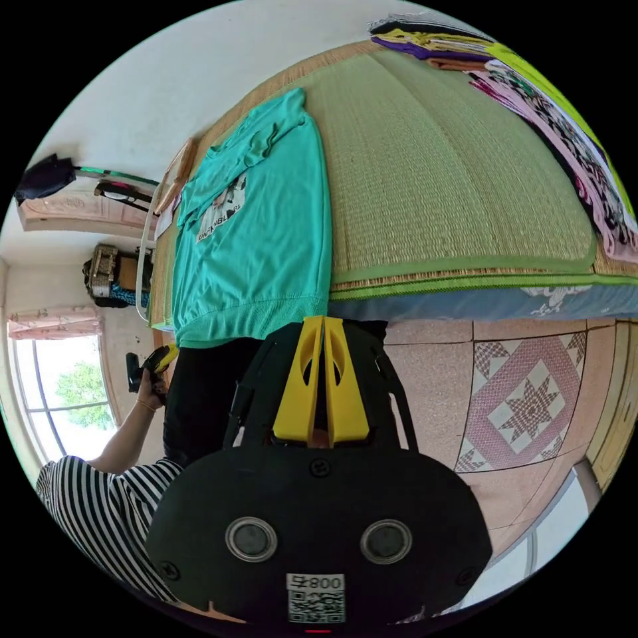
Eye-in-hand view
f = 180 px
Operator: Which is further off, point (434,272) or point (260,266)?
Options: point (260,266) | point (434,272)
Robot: point (260,266)
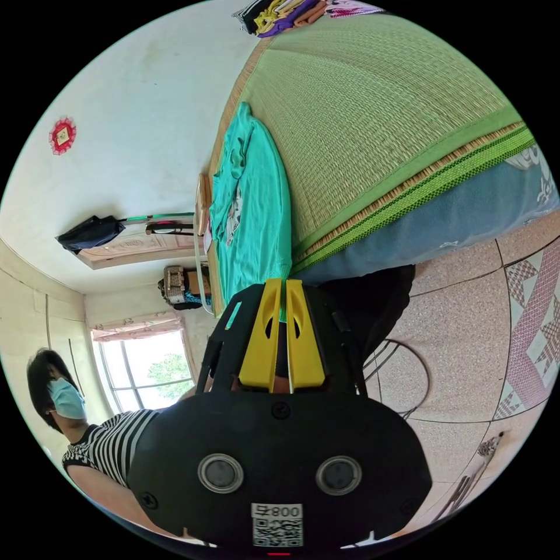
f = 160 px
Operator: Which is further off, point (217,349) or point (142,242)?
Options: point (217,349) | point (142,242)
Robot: point (142,242)
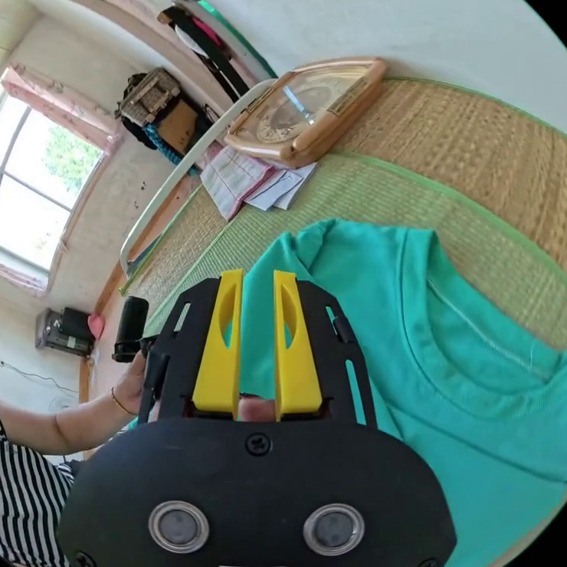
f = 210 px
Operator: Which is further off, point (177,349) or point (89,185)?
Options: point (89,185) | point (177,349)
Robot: point (89,185)
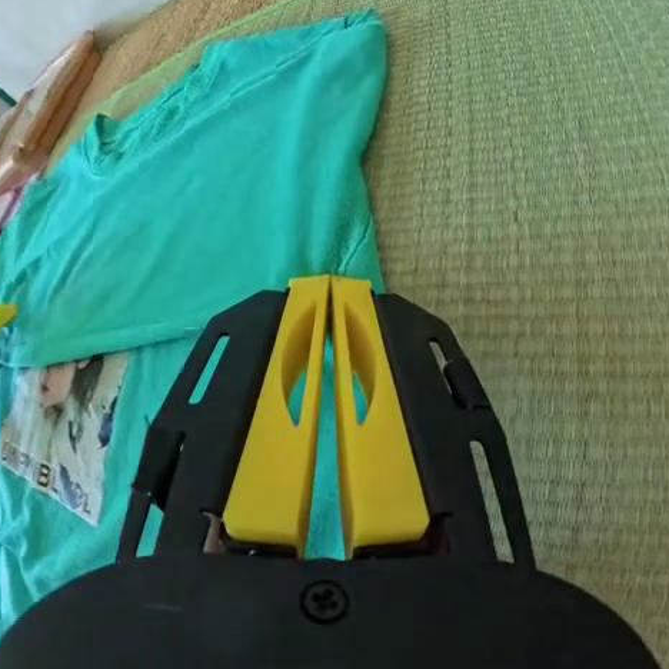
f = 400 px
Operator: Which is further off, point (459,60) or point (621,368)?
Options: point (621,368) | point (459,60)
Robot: point (459,60)
